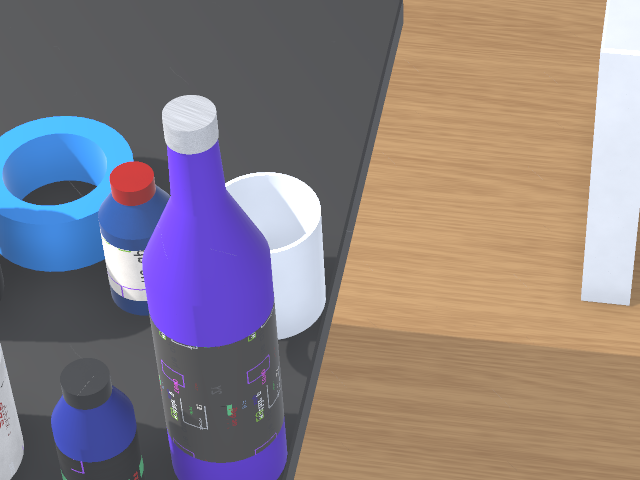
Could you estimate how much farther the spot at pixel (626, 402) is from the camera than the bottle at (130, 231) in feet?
around 3.6 feet

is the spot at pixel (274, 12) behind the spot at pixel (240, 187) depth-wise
yep

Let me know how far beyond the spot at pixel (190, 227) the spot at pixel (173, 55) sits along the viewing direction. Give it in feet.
around 1.5 feet

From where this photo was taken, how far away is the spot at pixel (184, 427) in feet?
around 4.0 feet

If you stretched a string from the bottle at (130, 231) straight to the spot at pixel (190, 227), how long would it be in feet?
around 0.7 feet

